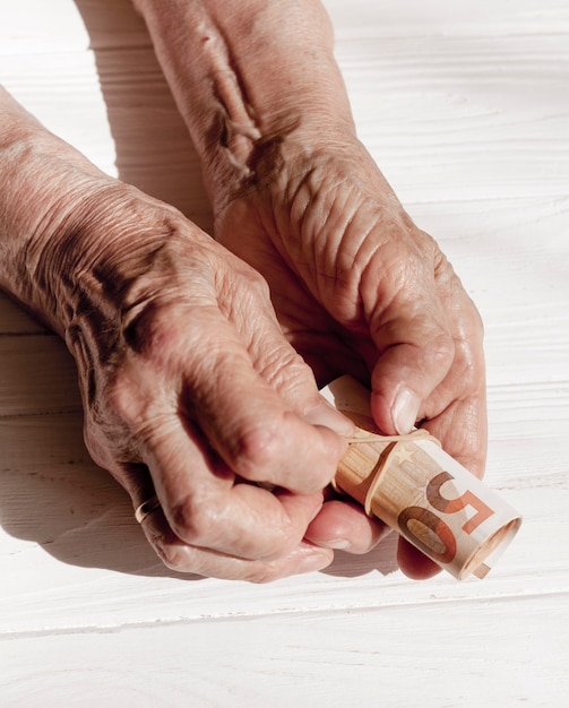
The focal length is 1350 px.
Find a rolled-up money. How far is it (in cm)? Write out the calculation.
Position in the image: (421, 490)
Edges: (324, 393), (496, 558)
Apparent span = sqrt((496 - 324)^2 + (558 - 393)^2) = 238 px
Physical span: about 7.3 cm
Distance from the camera = focal length * physical span / apparent span = 1350 * 7.3 / 238 = 41.4 cm
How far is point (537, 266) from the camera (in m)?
0.507
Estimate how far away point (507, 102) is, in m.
0.547
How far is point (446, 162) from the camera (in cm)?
52.9
